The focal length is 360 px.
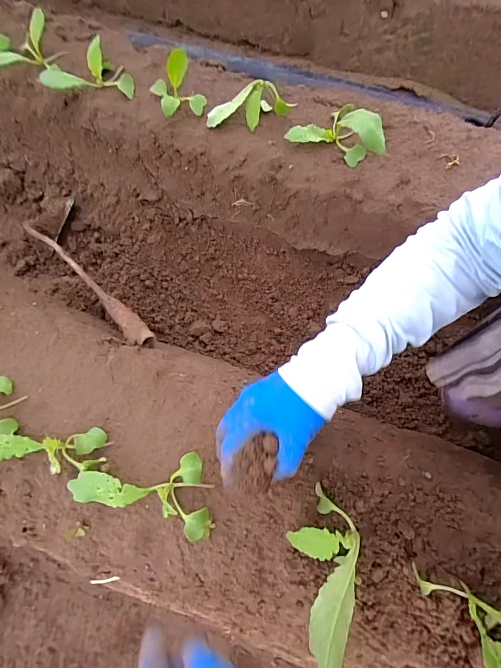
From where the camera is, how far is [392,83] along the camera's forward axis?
2.483 feet

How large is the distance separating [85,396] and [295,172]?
16.28 inches

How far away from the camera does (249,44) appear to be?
793 mm

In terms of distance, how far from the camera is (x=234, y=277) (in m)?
0.61

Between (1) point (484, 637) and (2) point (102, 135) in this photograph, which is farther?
(2) point (102, 135)

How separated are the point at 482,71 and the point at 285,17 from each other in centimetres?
40.2

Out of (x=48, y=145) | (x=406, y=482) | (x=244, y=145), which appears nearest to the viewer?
(x=406, y=482)

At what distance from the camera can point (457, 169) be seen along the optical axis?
53.0cm

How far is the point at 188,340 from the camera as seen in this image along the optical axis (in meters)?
0.56

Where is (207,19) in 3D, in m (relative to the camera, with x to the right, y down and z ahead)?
(-0.091, -0.672, 0.775)

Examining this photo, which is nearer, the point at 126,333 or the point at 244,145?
the point at 126,333

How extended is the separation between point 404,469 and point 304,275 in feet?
1.08

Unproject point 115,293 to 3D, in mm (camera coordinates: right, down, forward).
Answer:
(-206, -62, 556)

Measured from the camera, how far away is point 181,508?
378 mm

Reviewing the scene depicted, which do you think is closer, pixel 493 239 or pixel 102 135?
pixel 493 239

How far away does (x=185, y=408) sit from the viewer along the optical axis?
419 millimetres

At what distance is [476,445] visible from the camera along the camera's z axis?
1.684 ft

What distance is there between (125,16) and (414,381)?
3.255 feet

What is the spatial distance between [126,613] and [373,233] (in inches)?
24.64

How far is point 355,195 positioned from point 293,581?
485 millimetres

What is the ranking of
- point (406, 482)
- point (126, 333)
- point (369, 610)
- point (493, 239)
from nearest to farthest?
point (493, 239)
point (369, 610)
point (406, 482)
point (126, 333)

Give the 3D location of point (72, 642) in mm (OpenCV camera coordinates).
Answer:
(-227, 392, 462)

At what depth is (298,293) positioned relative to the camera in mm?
605
